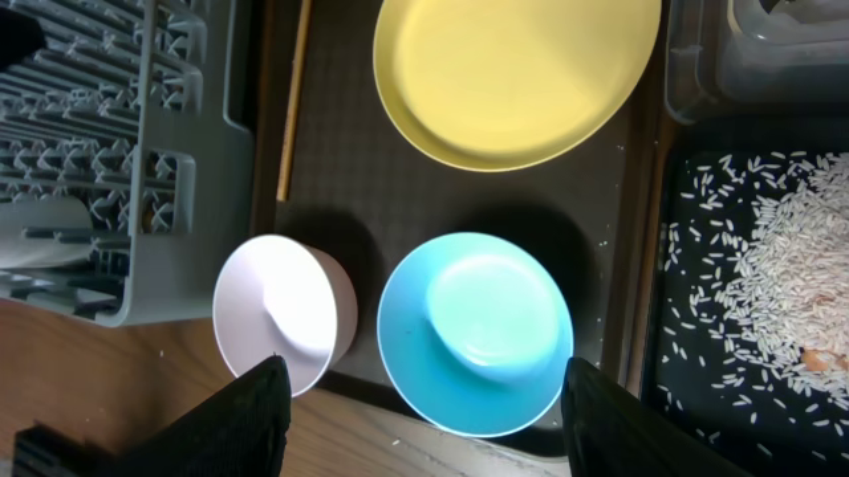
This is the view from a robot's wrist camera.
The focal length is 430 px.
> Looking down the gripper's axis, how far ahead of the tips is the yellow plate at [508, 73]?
0.237 meters
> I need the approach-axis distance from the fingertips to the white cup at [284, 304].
0.235 meters
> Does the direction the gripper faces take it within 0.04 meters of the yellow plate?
no
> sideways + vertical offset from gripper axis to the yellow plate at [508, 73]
0.058 meters to the right, 0.051 meters up
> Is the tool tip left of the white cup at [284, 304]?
no
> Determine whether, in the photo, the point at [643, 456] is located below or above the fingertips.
below
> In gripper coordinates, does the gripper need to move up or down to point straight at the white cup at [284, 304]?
down
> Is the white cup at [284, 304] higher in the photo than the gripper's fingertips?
yes
